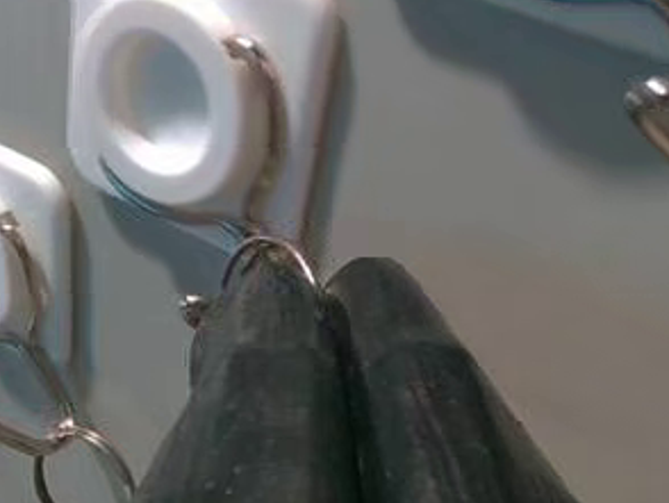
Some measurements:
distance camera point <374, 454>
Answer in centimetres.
6.9
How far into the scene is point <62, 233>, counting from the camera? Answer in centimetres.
15.6
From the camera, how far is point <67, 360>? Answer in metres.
0.176
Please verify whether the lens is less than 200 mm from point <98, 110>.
yes
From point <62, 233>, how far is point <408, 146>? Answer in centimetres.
7.0
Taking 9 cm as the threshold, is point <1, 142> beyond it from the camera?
yes
